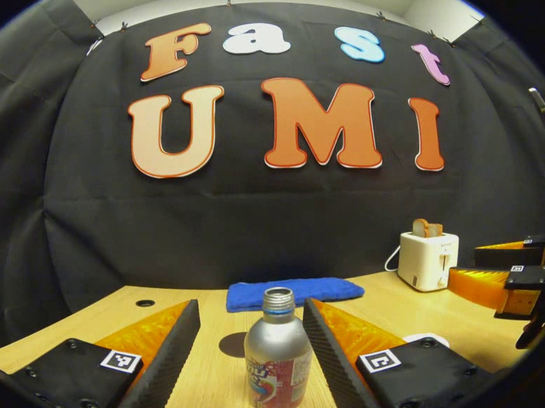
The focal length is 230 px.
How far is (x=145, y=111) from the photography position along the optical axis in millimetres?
441

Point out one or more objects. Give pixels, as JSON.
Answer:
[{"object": "wooden table", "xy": [430, 312]}]

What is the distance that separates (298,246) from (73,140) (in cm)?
67.8

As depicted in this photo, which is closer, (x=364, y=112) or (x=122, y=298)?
(x=122, y=298)

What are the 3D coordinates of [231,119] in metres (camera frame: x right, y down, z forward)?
(-0.089, -0.216, 0.468)

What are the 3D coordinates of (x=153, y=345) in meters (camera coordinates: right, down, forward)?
(-0.055, 0.078, 0.077)

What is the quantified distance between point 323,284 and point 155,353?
431mm

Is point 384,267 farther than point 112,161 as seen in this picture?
Yes

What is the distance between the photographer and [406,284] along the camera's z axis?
0.448m

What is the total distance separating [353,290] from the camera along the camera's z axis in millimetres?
416

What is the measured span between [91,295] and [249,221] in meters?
0.511

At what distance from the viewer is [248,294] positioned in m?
0.413

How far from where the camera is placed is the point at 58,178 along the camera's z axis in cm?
39.7

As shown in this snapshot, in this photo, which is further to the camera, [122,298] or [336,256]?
[336,256]

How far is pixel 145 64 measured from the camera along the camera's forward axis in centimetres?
43.6

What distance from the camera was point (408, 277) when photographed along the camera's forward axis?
1.461 ft

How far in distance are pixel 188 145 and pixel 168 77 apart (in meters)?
0.229

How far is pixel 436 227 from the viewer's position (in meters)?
0.431
